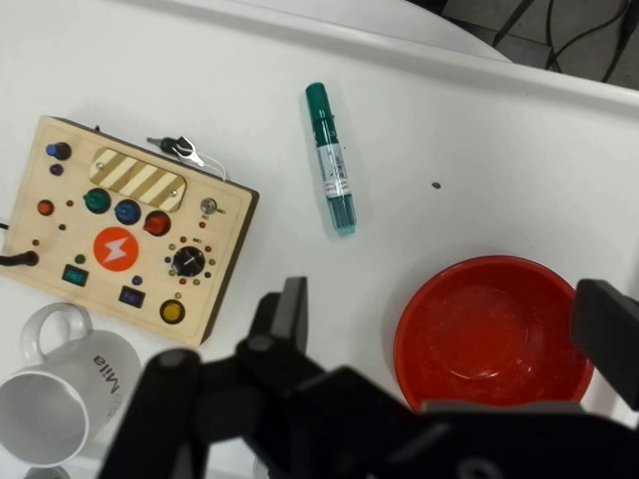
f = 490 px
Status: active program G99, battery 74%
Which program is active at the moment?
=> G99
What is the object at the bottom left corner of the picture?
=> A white mug on its side
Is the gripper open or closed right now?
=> Open
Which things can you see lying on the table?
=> Marker, bowl, mug, wooden switch board
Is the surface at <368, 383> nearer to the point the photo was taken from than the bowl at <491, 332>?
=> yes
